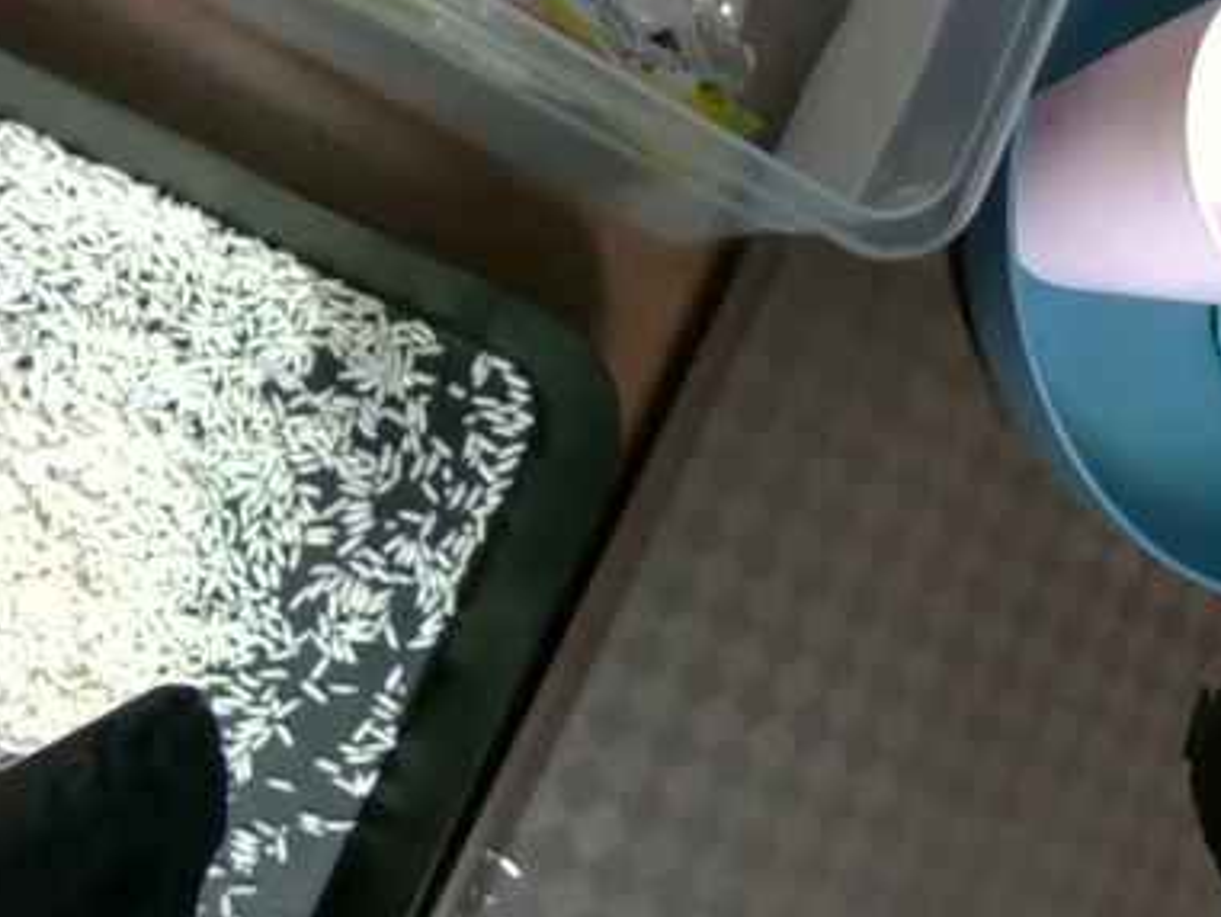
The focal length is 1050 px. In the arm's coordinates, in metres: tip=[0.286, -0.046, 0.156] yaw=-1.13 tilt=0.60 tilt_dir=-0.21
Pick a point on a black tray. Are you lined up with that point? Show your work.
Black tray: pixel (523, 581)
Going straight down, the gripper lands at: (431, 519)
Gap right in the image ≈ 0.021 m
Gap up in the image ≈ -0.016 m
Image right, in the arm's axes = (cos(yaw), sin(yaw)) = (cos(-1.13), sin(-1.13)) = (0.427, -0.904)
Image up, in the arm's axes = (-sin(yaw), cos(yaw)) = (0.904, 0.427)
Move = gap right × image right + gap up × image up = 0.021 × (0.427, -0.904) + (-0.016) × (0.904, 0.427) = (-0.005, -0.026) m
Goal = tip + move = (0.286, -0.046) + (-0.005, -0.026) = (0.281, -0.072) m
Length of the move = √((-0.005)² + (-0.026)²) = 0.026 m
Lined up (within 0.02 m)? 0.026 ≥ 0.02, so no
